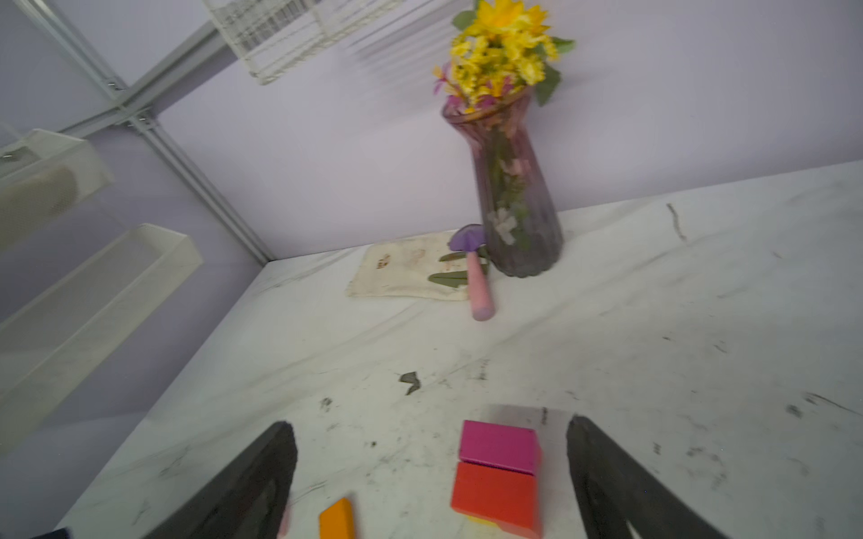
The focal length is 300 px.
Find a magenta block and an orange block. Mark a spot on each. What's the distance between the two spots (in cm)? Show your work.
Magenta block: at (499, 446), depth: about 24.1 cm
Orange block: at (496, 497), depth: about 22.2 cm
Difference across the image: about 2.5 cm
Depth difference = 24.1 - 22.2 = 1.9 cm
Straight-line distance = sqrt(difference across the image^2 + depth difference^2) = sqrt(2.5^2 + 1.9^2) = 3.1 cm
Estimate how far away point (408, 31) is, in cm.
39.5
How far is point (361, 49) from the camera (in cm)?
42.4
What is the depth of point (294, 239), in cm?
73.1
